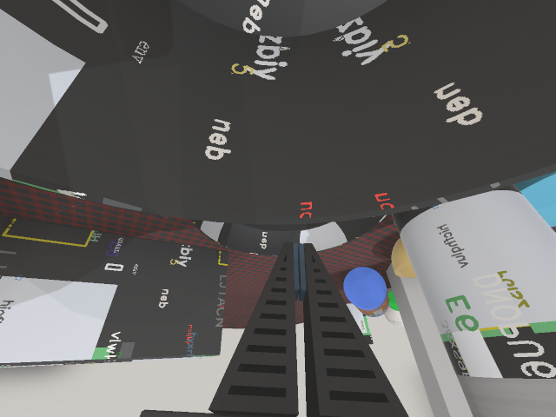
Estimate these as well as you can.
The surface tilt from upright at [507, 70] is 13 degrees.
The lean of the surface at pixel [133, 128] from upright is 12 degrees.
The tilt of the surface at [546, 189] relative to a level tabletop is 0 degrees.
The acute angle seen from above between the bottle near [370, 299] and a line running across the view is 65 degrees.
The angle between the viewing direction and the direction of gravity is 56 degrees.
